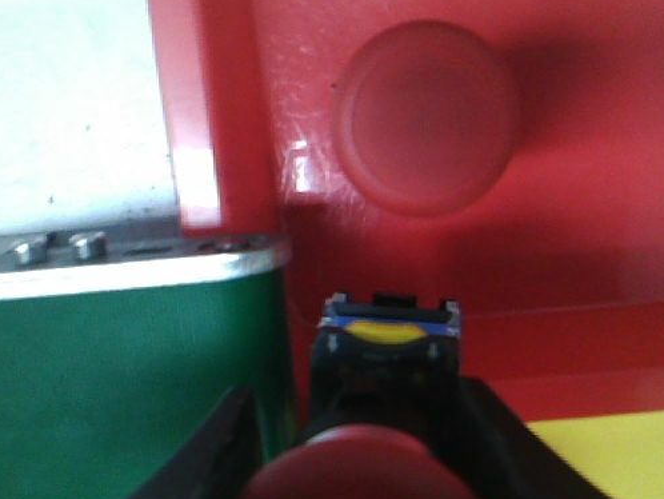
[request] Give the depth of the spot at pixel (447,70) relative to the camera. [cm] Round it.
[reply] Depth: 13 cm.
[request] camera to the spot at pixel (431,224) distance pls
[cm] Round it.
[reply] Depth: 21 cm.
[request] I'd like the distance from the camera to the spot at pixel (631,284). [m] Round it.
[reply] Close to 0.21 m.
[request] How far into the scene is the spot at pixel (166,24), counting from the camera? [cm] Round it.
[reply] 17 cm or so.
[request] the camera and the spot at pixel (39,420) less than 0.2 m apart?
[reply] Yes.
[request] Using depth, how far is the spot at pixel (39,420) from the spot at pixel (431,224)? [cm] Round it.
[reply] About 12 cm.
